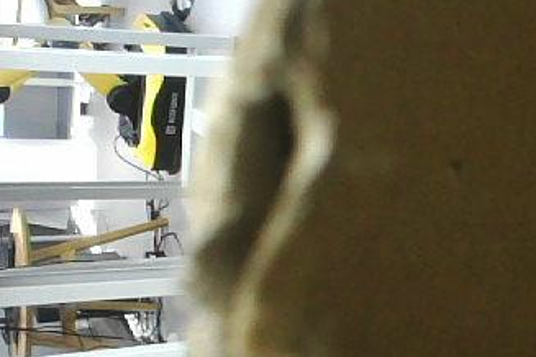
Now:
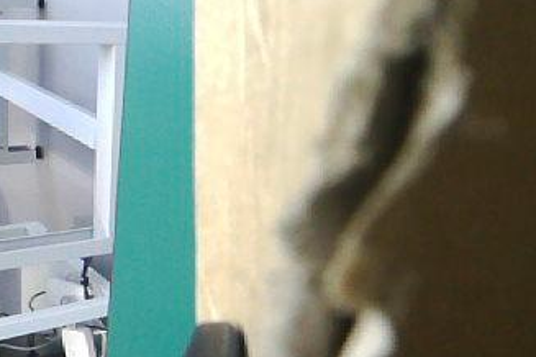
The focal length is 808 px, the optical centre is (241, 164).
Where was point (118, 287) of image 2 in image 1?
hidden
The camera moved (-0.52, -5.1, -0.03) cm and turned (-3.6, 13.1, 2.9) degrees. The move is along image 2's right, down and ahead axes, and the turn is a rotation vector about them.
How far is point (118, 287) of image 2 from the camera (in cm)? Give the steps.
Match in image 1: hidden, so can't triangulate
Depth by eye ≈ 54.5 cm
